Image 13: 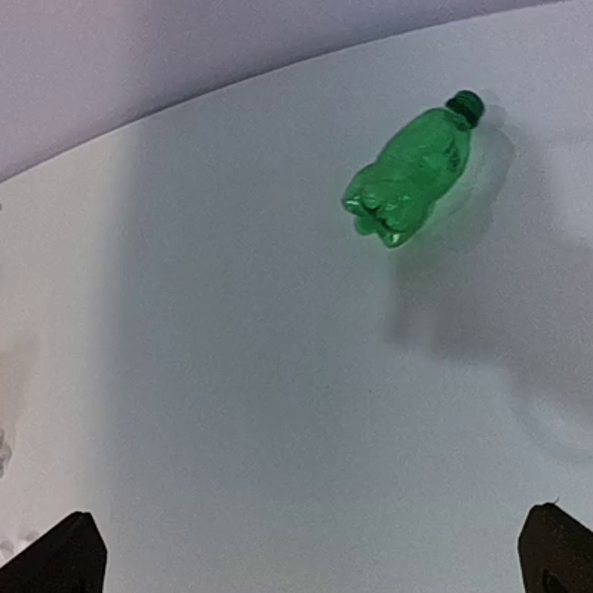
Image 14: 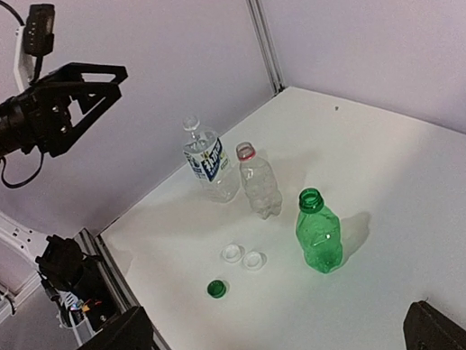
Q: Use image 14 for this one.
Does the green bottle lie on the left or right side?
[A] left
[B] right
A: [B]
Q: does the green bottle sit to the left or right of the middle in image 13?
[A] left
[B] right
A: [B]
